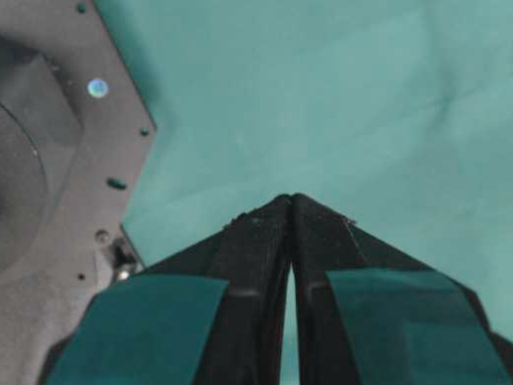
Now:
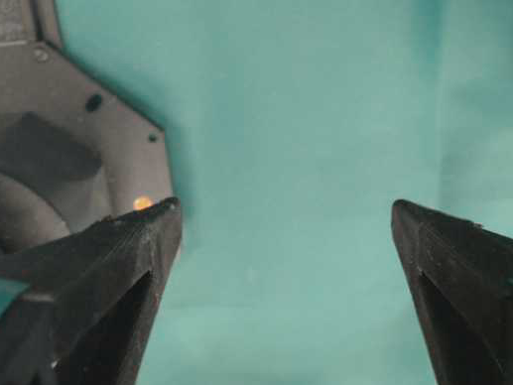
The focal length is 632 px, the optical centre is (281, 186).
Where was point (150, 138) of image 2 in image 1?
[79, 10]
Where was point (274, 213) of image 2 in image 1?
[244, 70]
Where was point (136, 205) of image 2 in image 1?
[91, 90]
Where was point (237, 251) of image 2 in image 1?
[218, 124]
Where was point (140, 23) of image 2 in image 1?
out of view
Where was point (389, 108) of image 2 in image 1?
out of view
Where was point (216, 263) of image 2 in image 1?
[199, 143]
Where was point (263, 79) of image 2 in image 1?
out of view
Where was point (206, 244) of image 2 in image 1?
[182, 124]
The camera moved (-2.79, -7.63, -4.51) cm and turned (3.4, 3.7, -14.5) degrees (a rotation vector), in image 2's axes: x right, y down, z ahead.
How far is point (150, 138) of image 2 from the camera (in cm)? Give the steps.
Match in image 1: (79, 10)
Lens distortion: small
Without the rotation = (79, 10) rotated by (-3.4, -3.7, 14.5) degrees = (84, -4)
Parallax in y = -4 - 138 = -142 px
Pixels from centre = -4 - 186 = -190 px
Depth = (focal length · move down - pixels from centre · move ahead) / parallax = (632 · (-7.63) - (-190) · (-4.51)) / (-142) = (-4822.16 - 856.9) / (-142) = -5679.06 / (-142) = 40.0 cm
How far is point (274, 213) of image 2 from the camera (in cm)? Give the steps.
Match in image 1: (244, 70)
Lens distortion: small
Without the rotation = (244, 70) rotated by (-3.4, -3.7, 14.5) degrees = (229, 97)
Parallax in y = 97 - 213 = -116 px
Pixels from centre = 97 - 186 = -89 px
Depth = (focal length · move down - pixels from centre · move ahead) / parallax = (632 · (-7.63) - (-89) · (-4.51)) / (-116) = (-4822.16 - 401.39) / (-116) = -5223.55 / (-116) = 45.0 cm
